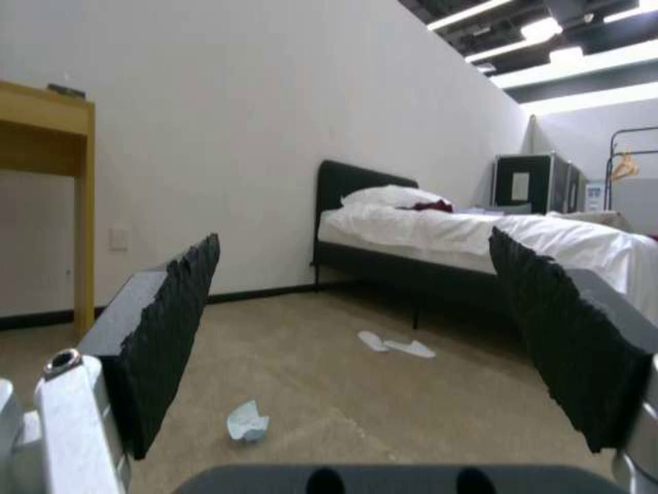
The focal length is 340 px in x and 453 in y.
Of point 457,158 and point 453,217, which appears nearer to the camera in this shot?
point 453,217

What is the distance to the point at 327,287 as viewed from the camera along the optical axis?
110.19 inches

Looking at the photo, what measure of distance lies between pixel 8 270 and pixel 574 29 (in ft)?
27.869

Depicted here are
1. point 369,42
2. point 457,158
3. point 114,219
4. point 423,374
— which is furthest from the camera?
point 457,158

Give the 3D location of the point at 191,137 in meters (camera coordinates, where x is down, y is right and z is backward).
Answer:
(-0.493, -0.844, -2.037)

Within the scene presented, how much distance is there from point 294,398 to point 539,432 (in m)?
0.828

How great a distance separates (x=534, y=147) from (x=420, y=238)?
490.6cm

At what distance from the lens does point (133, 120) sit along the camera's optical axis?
182.9 cm

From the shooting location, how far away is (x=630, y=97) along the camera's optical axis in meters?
4.976

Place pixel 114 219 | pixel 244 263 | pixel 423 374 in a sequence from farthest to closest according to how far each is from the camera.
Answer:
pixel 244 263
pixel 114 219
pixel 423 374

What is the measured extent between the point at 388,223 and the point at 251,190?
95.8 centimetres

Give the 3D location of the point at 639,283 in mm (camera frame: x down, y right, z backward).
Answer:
(110, 1163, -1244)

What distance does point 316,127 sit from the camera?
8.759ft

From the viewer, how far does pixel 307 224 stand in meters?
2.665

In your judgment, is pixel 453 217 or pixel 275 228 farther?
pixel 275 228

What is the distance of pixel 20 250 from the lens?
1.554 meters

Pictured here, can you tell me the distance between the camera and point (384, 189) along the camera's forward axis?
2.690 m

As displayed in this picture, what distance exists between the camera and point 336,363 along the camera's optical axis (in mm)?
1479

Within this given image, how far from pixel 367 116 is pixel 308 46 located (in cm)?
75.7

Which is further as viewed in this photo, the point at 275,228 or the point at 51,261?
the point at 275,228

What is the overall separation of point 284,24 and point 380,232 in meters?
1.335

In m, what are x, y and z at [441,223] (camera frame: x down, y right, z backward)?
(-0.096, 0.651, -1.946)

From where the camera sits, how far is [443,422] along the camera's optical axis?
1111mm
